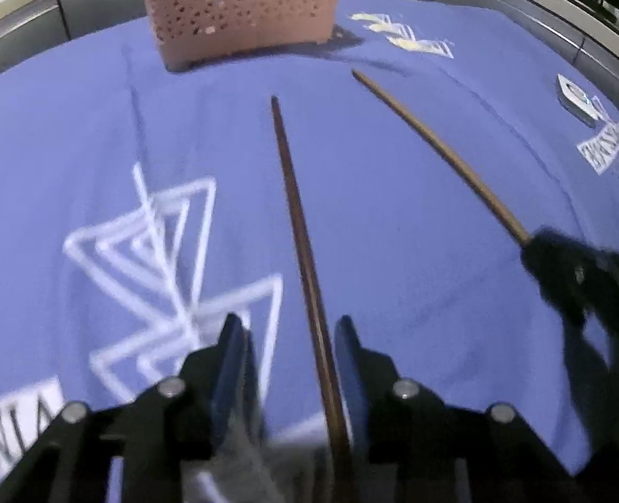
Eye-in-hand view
Please determine whether point [134, 268] is closer to the camera than point [246, 158]. True or false?
Answer:
true
Please determine whether point [159, 97] is closer to the camera than point [319, 343]. True or false?
Answer:
false
Please determine whether point [340, 475] is closer to the camera than point [66, 70]. True or false?
Answer:
true
What depth would a depth sensor at the camera report for point [330, 378], in centimetres? Round it. Digits only.
Answer:
12
Tell me how far it is between point [66, 70] and point [340, 475]. Measure in centimetres. Round it. Digits only.
Answer:
38
